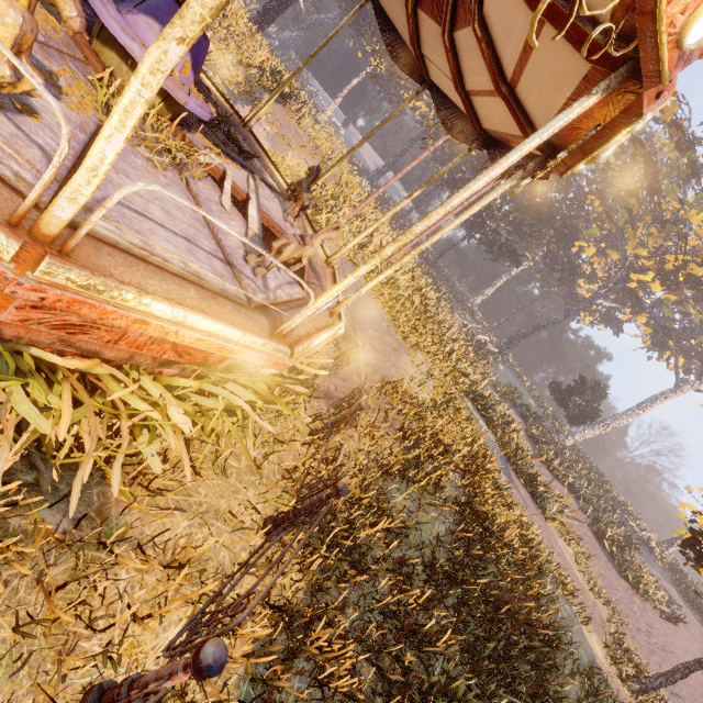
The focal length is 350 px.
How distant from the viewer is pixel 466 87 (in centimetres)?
503

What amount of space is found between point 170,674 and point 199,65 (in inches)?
224

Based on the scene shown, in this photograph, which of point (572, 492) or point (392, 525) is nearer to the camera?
point (392, 525)

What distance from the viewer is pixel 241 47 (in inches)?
762

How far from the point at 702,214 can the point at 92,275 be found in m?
36.9

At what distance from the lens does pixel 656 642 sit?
12938 millimetres

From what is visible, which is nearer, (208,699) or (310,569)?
(208,699)

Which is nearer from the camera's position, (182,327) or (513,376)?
(182,327)

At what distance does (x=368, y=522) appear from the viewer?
17.1 ft

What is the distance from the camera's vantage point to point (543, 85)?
3430 mm

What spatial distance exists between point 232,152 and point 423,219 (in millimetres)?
4754

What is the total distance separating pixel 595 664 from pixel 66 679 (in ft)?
31.3

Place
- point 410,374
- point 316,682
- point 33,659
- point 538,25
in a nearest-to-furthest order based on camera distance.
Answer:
point 33,659 < point 538,25 < point 316,682 < point 410,374

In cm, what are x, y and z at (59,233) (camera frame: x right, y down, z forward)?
(-166, -67, 200)

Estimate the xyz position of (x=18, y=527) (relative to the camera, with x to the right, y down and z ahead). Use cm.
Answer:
(-242, 128, 255)

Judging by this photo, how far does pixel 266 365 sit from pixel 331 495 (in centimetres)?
160

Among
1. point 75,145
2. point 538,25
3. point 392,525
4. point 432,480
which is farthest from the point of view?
point 432,480

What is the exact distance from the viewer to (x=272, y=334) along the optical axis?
3.37m

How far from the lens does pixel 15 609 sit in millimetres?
2197

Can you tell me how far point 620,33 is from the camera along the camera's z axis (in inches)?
94.0

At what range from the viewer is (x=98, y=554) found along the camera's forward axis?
2.85 meters

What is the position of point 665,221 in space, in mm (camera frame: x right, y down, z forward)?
(24382, -10120, 27328)

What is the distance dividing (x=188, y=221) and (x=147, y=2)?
2411mm
